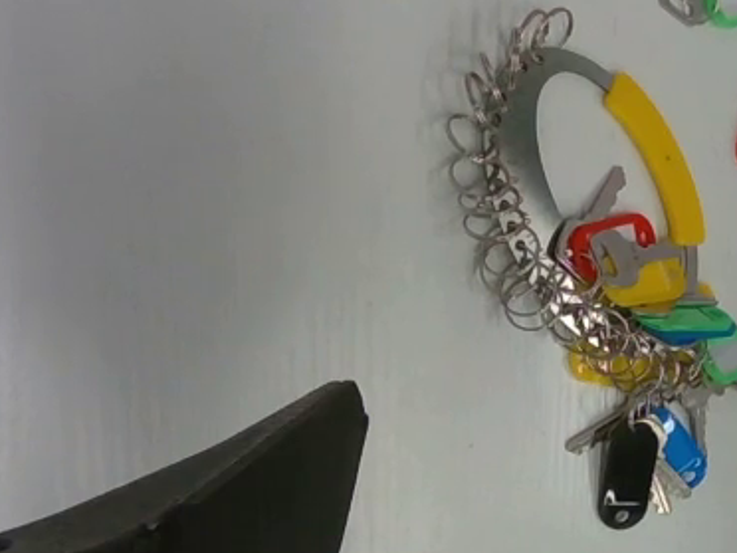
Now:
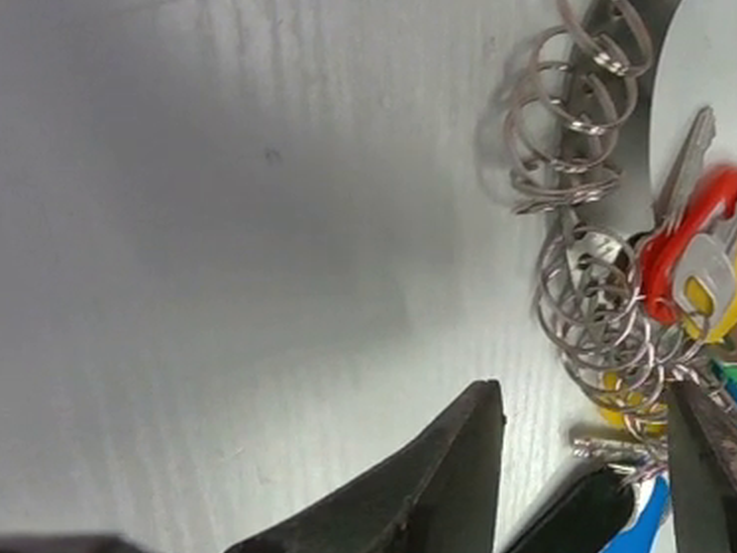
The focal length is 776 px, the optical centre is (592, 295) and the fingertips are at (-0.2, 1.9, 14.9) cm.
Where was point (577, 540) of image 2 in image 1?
[635, 474]
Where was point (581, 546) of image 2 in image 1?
[640, 476]
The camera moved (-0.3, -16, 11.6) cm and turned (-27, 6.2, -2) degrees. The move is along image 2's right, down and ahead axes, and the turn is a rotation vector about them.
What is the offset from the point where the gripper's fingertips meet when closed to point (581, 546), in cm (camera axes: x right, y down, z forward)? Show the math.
Same point in image 1: (640, 476)
Lens distortion: small
With the camera's turn undone = (640, 476) rotated by (27, -6.2, 2) degrees = (555, 103)
Parallax in y = 103 - 546 = -443 px
Pixels from centre = 103 - 295 = -192 px
Depth = (focal length * move down - pixels from centre * move ahead) / parallax = (776 * (-16) - (-192) * 11.6) / (-443) = (-12416 - (-2227.2)) / (-443) = -10188.8 / (-443) = 23.0 cm
Right of the camera = (x - centre x) * depth / focal length = (581 - 592) * 23.0 / 776 = -0.3 cm
Down from the camera = (y - centre y) * depth / focal length = (546 - 295) * 23.0 / 776 = 7.4 cm
From the fingertips = (right, down, depth) - fingertips = (-0.3, 7.4, 23.0) - (-0.2, 1.9, 14.9) = (-0.1, 5.5, 8.1) cm
Between the fingers? no
